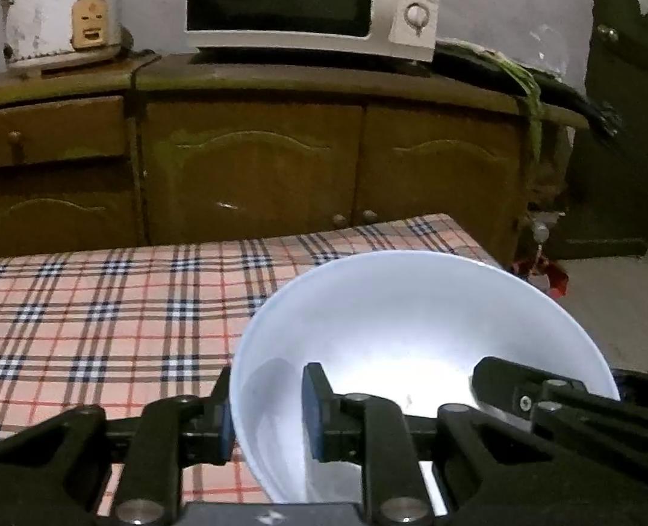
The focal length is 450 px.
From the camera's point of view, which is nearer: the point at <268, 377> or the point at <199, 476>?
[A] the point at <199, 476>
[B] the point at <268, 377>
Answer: [B]
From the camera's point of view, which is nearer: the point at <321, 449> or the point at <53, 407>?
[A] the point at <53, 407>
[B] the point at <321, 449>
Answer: [B]
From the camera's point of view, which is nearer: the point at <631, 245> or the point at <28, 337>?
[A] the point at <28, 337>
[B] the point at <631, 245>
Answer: [A]
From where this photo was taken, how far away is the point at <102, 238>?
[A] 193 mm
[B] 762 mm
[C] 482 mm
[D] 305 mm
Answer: [B]
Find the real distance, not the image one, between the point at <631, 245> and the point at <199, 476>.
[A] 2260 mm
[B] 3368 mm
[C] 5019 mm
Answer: [A]
